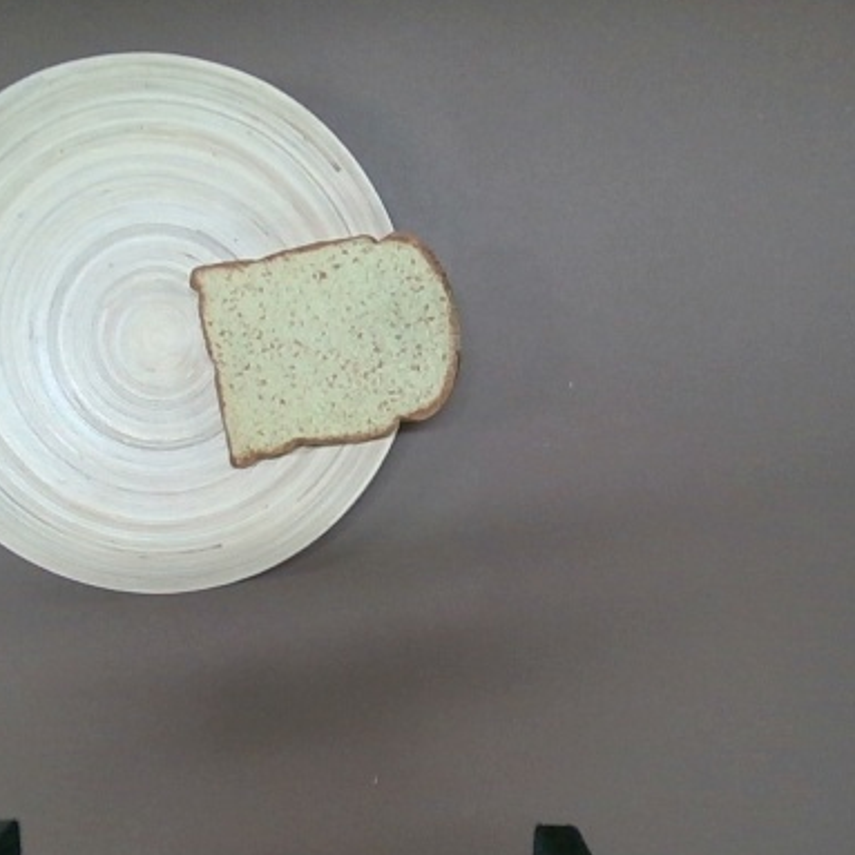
1. What horizontal direction, left or right, takes the plate near (47, 358) to the bread in this picture?
right
2. To widen the gap from the plate near (47, 358), which vertical direction should the gripper move in the picture?
down
3. In the camera frame, which vertical direction should the end effector take to avoid the bread: down or up?
down
4. In the direction the gripper is pointing, would moving 0.6m leave the fingertips short of the plate near (47, 358)?
no
